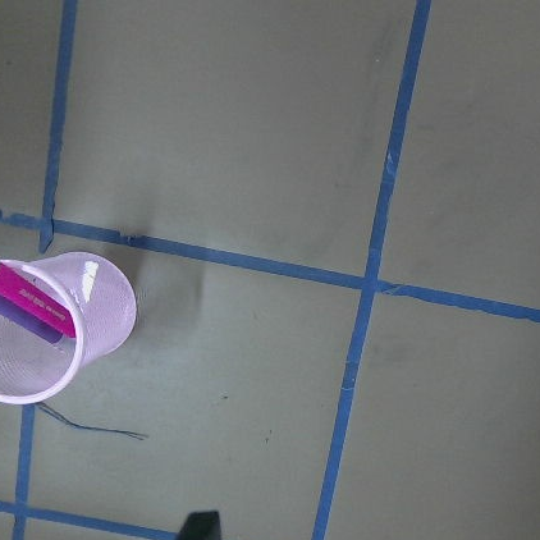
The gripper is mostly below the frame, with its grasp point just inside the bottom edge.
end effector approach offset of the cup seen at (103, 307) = 25 cm
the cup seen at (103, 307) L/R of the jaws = Left
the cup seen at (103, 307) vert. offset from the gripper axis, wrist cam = 3 cm up
